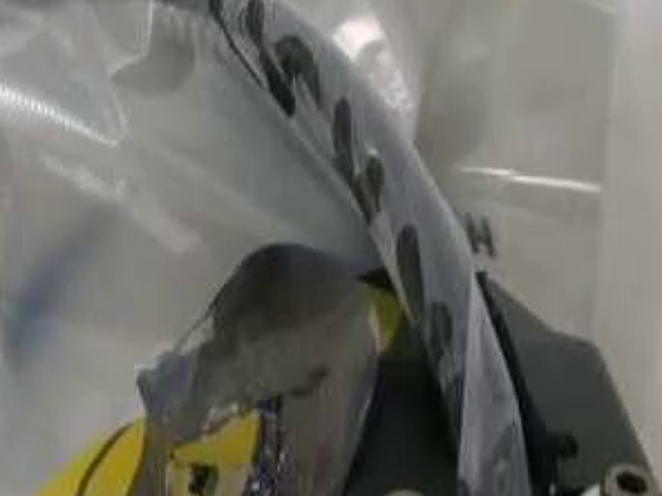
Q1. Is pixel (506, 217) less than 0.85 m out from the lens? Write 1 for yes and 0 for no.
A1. 1

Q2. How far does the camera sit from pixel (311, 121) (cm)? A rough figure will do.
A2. 14 cm.

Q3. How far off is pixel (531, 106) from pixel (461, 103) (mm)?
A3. 34 mm.

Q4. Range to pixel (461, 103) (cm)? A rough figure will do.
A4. 36 cm.

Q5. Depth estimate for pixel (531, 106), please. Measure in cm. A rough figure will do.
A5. 34 cm.

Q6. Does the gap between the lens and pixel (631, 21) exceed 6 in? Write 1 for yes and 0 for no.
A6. 1

